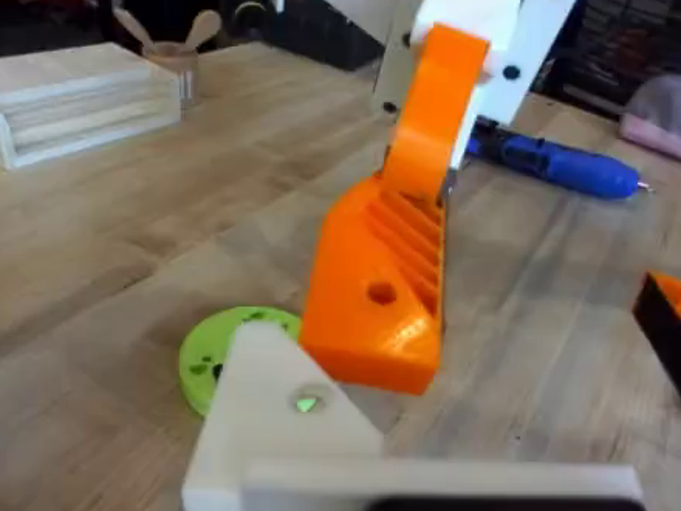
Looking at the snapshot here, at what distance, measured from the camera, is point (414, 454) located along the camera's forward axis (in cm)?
33.9

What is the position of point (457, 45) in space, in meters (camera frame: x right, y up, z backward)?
(0.039, 0.069, -0.184)

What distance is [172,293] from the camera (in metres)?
0.427

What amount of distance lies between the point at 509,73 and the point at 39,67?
519 mm

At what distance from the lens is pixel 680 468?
13.89 inches

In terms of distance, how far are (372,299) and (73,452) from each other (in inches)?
9.81

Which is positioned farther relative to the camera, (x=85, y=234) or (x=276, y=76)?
(x=276, y=76)

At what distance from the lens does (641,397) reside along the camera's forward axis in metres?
0.400

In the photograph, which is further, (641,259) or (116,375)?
(641,259)

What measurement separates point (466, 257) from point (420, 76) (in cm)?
35.0

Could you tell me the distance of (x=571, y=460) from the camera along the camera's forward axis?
34.8 cm

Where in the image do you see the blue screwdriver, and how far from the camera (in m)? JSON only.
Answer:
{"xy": [556, 161], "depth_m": 0.649}

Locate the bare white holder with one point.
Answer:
(276, 428)

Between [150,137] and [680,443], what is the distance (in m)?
0.564

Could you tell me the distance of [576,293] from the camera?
49.5 centimetres

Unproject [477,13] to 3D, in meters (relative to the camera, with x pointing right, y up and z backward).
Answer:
(0.048, 0.084, -0.193)

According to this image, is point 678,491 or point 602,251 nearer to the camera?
point 678,491

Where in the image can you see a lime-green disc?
(219, 350)

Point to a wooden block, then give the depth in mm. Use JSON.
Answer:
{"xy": [51, 93], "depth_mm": 560}

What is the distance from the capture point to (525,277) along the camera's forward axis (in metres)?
0.504

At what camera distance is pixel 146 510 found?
294mm
